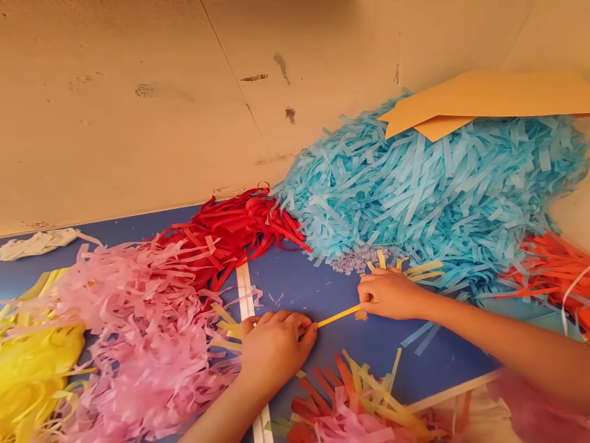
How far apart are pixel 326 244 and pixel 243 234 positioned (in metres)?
0.171

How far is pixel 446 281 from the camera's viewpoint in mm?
334

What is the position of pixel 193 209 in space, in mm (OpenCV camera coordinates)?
(-237, -37, 626)

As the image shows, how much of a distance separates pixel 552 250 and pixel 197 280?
0.663 metres

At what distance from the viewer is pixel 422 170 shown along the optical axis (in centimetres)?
27.9

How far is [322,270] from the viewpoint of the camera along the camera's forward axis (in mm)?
417

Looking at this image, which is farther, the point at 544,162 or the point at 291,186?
the point at 291,186

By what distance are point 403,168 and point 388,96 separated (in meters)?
0.254

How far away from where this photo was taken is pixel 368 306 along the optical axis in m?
0.328

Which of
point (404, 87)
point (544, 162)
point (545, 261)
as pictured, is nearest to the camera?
point (544, 162)

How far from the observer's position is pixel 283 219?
1.590 ft

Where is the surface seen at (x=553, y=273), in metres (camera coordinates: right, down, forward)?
(0.429, 0.117, 0.272)

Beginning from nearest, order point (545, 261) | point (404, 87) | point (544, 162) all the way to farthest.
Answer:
point (544, 162) < point (545, 261) < point (404, 87)

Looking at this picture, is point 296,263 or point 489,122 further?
point 296,263

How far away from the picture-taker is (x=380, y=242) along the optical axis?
0.401m

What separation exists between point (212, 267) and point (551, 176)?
24.21 inches

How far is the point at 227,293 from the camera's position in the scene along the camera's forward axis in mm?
433

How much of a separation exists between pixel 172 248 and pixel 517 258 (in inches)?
23.28

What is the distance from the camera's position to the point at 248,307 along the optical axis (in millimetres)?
406

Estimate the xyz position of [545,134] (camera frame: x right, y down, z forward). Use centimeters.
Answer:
(32.7, -15.6, 22.2)

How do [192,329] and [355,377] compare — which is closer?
[355,377]

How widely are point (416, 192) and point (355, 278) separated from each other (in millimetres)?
231

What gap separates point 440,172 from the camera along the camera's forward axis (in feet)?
0.875
